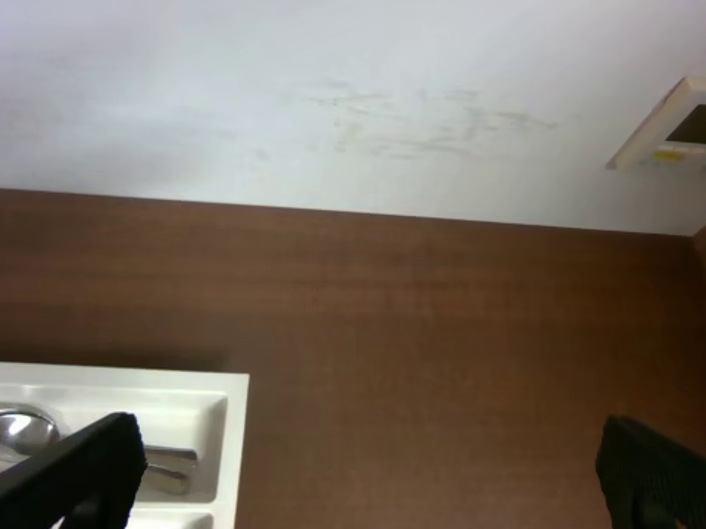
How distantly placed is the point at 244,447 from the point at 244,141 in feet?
1.062

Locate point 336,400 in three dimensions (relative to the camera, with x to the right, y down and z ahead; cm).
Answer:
(-1.8, 14.7, 51.8)

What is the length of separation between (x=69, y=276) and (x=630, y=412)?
671mm

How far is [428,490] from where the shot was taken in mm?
484

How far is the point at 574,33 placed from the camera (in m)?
0.415

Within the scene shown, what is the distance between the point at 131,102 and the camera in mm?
480

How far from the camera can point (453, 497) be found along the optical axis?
0.484 meters

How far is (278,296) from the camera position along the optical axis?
0.570m

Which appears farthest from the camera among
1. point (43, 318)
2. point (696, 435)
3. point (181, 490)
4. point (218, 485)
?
point (696, 435)

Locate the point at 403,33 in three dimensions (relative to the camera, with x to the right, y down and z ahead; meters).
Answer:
(0.045, -0.203, 0.415)

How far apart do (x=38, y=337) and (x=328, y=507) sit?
1.147 feet

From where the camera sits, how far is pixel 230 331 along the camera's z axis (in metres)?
0.540

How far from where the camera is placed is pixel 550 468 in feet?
1.677

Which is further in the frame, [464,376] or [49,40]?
[464,376]

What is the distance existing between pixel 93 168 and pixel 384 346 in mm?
400

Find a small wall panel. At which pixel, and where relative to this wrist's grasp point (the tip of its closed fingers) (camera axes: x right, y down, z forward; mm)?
[702, 125], offset (376, -185, 406)

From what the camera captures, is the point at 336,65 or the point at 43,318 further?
the point at 43,318

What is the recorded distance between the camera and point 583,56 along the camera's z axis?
0.437m
